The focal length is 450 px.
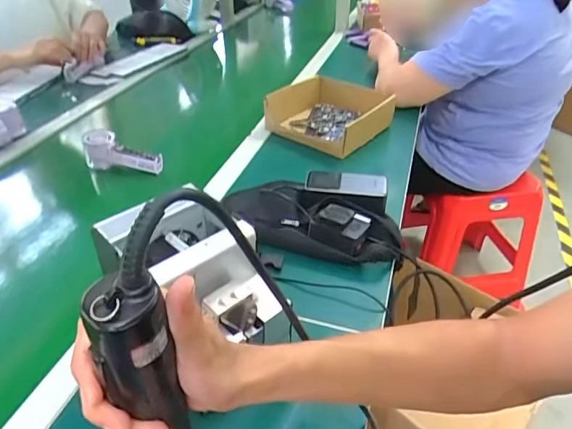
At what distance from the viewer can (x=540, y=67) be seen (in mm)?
1025

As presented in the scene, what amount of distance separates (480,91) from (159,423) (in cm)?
103.4

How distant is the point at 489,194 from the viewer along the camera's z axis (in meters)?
1.275

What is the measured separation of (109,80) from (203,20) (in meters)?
0.696

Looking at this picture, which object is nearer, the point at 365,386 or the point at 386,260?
the point at 365,386

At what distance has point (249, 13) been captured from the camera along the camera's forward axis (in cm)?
248.3

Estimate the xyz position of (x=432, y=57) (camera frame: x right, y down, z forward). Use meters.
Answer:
(0.326, -0.349, 1.005)

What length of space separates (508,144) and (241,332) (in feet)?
3.262

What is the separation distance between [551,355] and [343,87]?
2.614 ft

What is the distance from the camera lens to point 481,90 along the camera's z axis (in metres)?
1.051

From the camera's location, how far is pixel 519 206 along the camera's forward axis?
1320 mm

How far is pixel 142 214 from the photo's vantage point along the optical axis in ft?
0.672

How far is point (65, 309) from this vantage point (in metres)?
0.697

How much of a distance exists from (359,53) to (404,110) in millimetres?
532

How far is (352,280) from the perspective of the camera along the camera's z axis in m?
0.615

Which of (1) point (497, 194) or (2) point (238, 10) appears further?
(2) point (238, 10)

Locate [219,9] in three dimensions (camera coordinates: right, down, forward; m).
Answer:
(-0.315, -0.966, 2.132)

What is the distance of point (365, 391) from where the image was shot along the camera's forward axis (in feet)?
1.102

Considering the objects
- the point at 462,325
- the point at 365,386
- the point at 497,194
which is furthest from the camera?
the point at 497,194

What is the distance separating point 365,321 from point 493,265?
145.3 centimetres

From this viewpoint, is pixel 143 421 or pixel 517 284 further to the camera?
pixel 517 284

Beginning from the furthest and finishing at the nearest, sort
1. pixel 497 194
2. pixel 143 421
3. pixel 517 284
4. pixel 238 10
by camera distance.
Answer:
pixel 238 10
pixel 517 284
pixel 497 194
pixel 143 421

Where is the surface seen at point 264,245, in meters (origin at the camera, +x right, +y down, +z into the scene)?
(-0.031, 0.045, 0.661)
